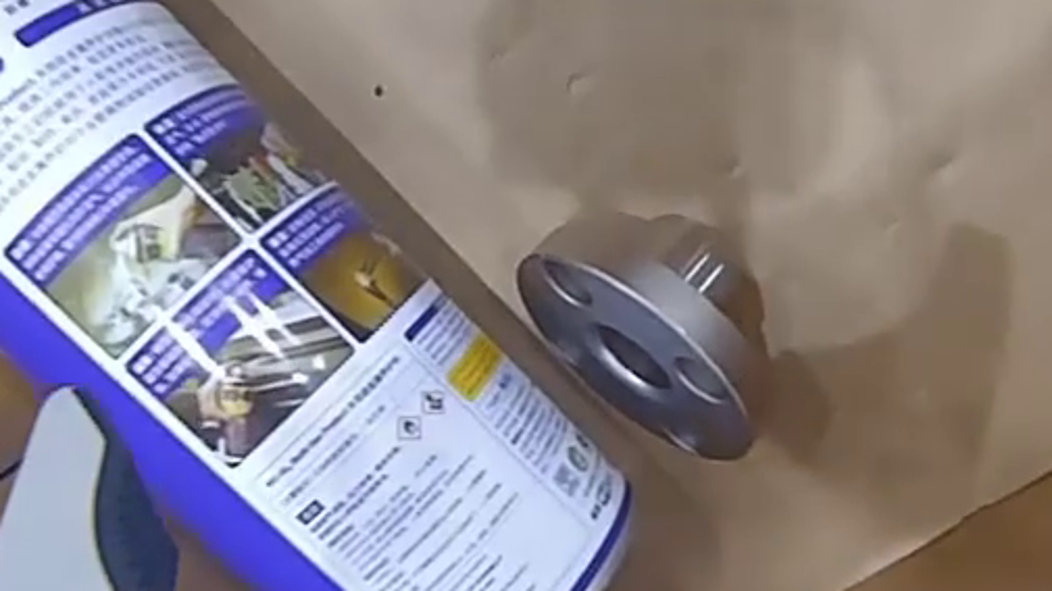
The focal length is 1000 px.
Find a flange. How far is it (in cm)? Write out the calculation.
Pixel: (646, 344)
Edges: (566, 224), (756, 413)
Apparent size = sqrt((756 - 566)**2 + (413 - 224)**2) = 268 px
True size ~ 5.0 cm
Distance = focal length * true size / apparent size = 1000 * 5.0 / 268 = 18.7 cm
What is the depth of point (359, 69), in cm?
20.0
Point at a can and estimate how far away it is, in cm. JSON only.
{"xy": [169, 265], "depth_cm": 15.6}
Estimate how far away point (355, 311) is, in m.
0.167
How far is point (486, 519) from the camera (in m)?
0.170
